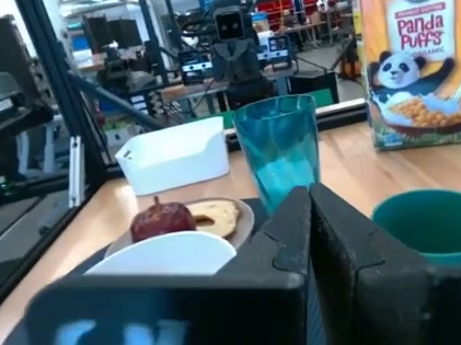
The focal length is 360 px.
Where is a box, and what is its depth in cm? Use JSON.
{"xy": [424, 11], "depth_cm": 51.1}
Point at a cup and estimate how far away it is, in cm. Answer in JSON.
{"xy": [440, 220], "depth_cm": 25.5}
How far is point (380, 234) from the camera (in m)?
0.072
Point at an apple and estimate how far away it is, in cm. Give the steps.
Position in the image: (165, 218)
Edge pixels: (131, 222), (188, 210)
Span in the image = sqrt((188 - 131)^2 + (222 - 210)^2) = 58 px
Real span: about 5.8 cm
Distance from the camera = focal length * real span / span in the image = 360 * 5.8 / 58 = 36.0 cm
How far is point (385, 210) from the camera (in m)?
0.258
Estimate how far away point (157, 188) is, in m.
0.640
